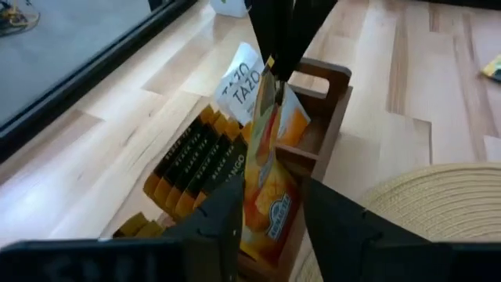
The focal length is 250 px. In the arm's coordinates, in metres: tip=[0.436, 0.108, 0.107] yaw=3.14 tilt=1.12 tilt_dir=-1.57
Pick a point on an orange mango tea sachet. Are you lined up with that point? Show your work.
Orange mango tea sachet: at (267, 195)
Where the gripper would land if lowered straight down: (271, 247)
Error right in the image: about -0.001 m
Error up in the image: about 0.028 m
Image right, in the arm's axes = (cos(yaw), sin(yaw)) = (cos(3.14), sin(3.14)) = (-1.000, 0.002)
Image up, in the arm's axes = (-sin(yaw), cos(yaw)) = (-0.002, -1.000)
Move = error right * image right + error up * image up = -0.001 * (-1.000, 0.002) + 0.028 * (-0.002, -1.000) = (0.001, -0.028) m
Target = tip + move = (0.436, 0.108) + (0.001, -0.028) = (0.437, 0.080) m
Distance to move = sqrt(0.001^2 + (-0.028)^2) = 0.028 m
Lined up (within 0.02 m)? 0.028 >= 0.02, so no
